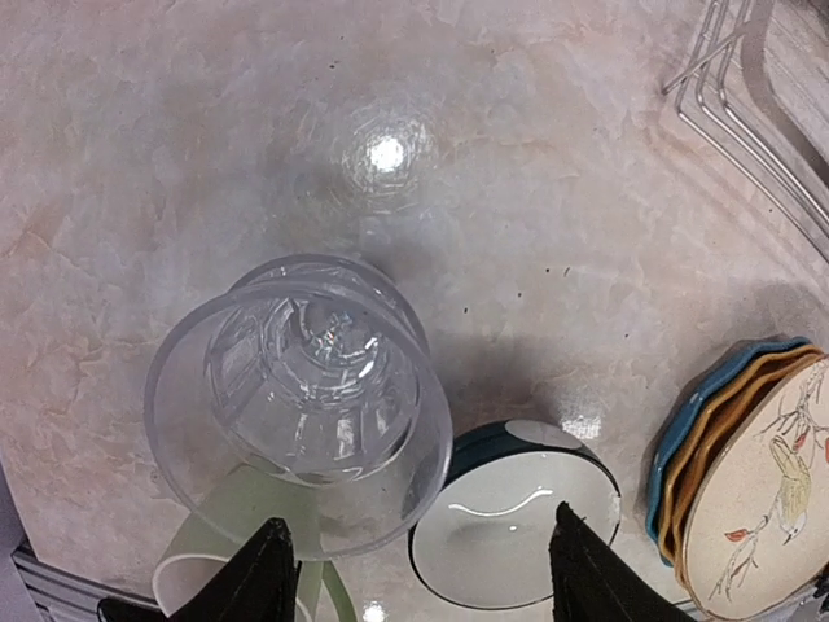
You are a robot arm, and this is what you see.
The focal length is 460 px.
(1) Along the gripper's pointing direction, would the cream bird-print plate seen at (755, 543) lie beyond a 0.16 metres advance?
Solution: No
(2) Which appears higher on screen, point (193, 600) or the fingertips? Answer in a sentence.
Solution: The fingertips are higher in the 2D image.
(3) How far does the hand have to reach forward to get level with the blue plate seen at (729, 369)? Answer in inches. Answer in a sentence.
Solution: Along the tool axis, the blue plate seen at (729, 369) sits beyond the tool tip by 5.4 inches.
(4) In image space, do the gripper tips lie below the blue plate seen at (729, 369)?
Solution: Yes.
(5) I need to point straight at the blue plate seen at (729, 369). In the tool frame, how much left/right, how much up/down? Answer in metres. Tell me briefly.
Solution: Shift 0.199 metres right and 0.052 metres down.
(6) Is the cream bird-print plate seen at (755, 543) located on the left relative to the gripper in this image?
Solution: No
